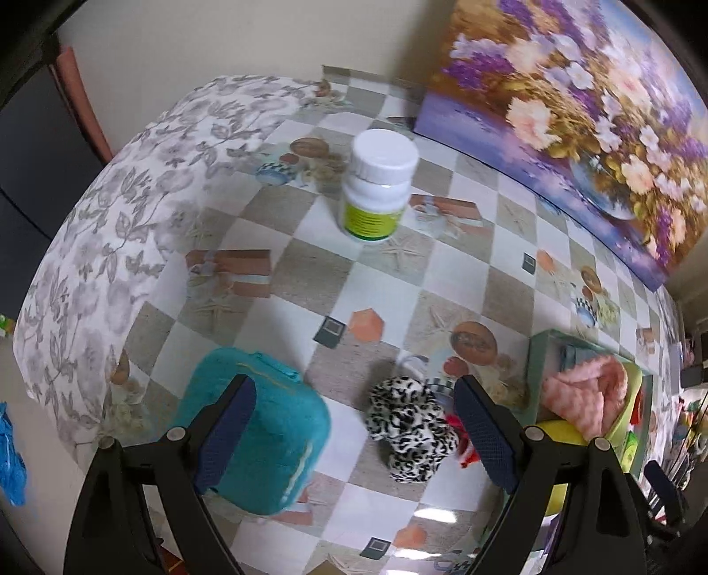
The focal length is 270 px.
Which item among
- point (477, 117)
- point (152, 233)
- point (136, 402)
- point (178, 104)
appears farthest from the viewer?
point (178, 104)

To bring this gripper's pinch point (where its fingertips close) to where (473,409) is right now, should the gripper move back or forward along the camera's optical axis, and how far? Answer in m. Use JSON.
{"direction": "back", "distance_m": 0.039}

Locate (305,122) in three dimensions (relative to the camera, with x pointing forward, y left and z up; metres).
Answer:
(0.324, 0.069, 0.260)

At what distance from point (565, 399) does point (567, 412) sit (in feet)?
0.044

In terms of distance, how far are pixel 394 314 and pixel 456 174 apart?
0.714 ft

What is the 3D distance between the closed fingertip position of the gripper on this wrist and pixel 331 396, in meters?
0.091

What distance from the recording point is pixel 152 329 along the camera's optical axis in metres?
0.211

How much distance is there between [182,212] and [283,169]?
0.429 feet

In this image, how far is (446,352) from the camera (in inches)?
9.06

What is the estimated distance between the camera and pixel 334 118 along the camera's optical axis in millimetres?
332

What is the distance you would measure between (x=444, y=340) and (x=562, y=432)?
15.0 cm

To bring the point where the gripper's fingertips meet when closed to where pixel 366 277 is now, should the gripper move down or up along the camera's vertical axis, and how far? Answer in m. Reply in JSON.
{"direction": "up", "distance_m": 0.059}

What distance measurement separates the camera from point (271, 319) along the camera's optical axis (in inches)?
8.93

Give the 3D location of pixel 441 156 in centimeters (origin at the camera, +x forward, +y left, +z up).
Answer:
(31.9, -12.1, 20.1)

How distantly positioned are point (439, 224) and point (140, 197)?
1.263 ft

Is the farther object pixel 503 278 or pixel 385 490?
pixel 503 278

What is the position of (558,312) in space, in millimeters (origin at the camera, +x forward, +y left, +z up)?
(255, -242, -10)

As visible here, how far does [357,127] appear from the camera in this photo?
0.328 m

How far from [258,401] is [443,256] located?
0.220 m

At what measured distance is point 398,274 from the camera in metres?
0.252

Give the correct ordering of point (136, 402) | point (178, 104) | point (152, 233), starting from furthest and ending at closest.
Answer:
point (178, 104) → point (152, 233) → point (136, 402)

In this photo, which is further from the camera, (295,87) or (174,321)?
(295,87)

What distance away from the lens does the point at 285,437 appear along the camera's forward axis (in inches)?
4.65

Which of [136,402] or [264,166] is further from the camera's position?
[264,166]

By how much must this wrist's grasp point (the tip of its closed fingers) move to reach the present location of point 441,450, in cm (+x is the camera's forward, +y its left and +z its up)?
(4.6, -6.7, -7.5)

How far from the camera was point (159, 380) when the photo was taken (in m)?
0.196

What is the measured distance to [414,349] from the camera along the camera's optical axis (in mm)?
229
